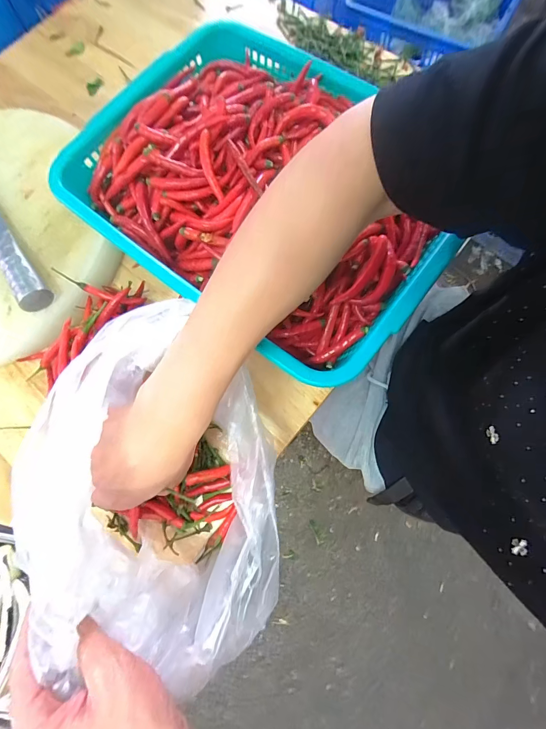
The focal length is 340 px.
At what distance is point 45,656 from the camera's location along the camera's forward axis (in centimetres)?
22.1

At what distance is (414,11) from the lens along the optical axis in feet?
4.617

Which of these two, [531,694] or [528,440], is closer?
[528,440]

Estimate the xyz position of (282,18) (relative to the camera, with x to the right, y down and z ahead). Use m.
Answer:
(0.015, -0.578, 0.572)

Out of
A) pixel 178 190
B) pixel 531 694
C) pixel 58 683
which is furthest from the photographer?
pixel 531 694

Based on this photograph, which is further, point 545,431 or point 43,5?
point 43,5

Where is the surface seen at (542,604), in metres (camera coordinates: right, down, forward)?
(0.203, 0.181, 0.260)

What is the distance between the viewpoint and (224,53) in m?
0.409

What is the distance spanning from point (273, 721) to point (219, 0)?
1659mm

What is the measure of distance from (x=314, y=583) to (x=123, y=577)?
907 mm

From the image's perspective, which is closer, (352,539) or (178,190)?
(178,190)

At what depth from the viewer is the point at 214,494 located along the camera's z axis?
372mm

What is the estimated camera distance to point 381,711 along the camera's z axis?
36.62 inches

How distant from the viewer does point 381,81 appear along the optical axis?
20.06 inches

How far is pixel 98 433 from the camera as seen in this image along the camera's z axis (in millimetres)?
272

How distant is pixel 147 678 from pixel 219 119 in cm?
45.0

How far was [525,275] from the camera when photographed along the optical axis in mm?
265

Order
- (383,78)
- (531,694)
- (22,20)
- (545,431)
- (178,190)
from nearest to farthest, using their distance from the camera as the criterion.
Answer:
1. (545,431)
2. (178,190)
3. (383,78)
4. (531,694)
5. (22,20)

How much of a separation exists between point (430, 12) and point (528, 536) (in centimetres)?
199.1

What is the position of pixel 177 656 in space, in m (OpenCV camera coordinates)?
(-0.068, 0.207, 0.245)

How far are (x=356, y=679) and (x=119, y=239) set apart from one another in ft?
4.043

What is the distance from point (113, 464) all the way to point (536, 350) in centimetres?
33.5

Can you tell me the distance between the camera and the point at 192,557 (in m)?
0.363
